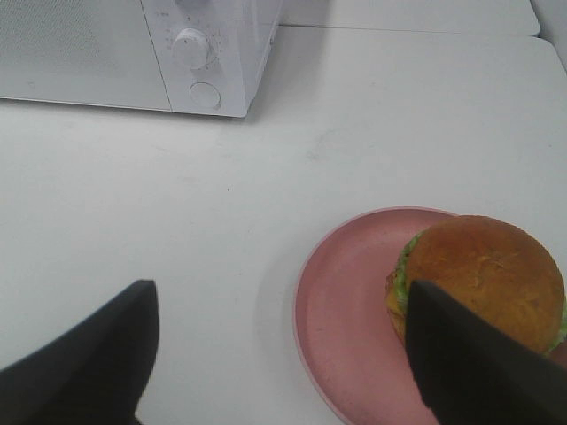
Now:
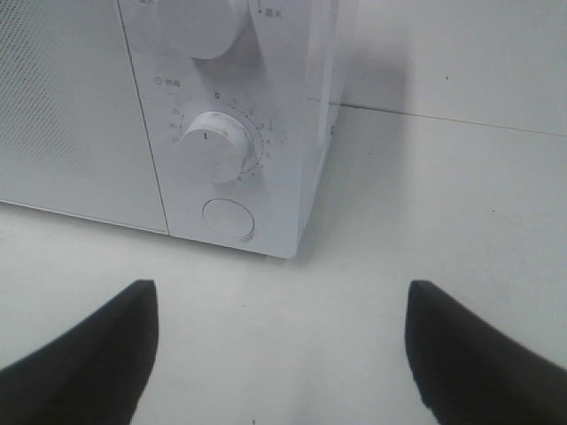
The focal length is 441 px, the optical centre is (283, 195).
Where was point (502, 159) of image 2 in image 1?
[388, 52]
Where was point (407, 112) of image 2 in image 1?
[326, 26]
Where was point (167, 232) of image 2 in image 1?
[171, 109]
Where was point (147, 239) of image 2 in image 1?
[158, 118]
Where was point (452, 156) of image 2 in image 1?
[354, 52]
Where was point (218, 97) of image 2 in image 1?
[189, 20]
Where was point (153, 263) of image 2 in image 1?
[165, 129]
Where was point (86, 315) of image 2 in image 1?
[132, 156]
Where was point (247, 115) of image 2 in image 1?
[206, 28]
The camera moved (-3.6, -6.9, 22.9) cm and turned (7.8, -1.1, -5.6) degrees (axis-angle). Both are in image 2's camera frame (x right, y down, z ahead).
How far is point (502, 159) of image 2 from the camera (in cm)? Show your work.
In image 1: (388, 52)
Lens distortion: small
Without the rotation = (388, 52) rotated by (-7.8, 1.1, 5.6) degrees = (404, 126)
Disparity in x = 404 - 502 = -98 px
Pixels from centre = 404 - 283 = 121 px
Depth = (focal length * move right - pixels from centre * move ahead) / disparity = (441 * (-3.6) - 121 * 22.9) / (-98) = (-1587.6 - 2770.9) / (-98) = -4358.5 / (-98) = 44.5 cm
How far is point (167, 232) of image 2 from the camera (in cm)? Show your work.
In image 1: (171, 109)
Lens distortion: small
Without the rotation = (171, 109) rotated by (-7.8, 1.1, 5.6) degrees = (188, 160)
Disparity in y = 160 - 232 = -72 px
Pixels from centre = 160 - 195 = -35 px
Depth = (focal length * move down - pixels from centre * move ahead) / disparity = (441 * (-6.9) - (-35) * 22.9) / (-72) = (-3042.9 - (-801.5)) / (-72) = -2241.4 / (-72) = 31.1 cm
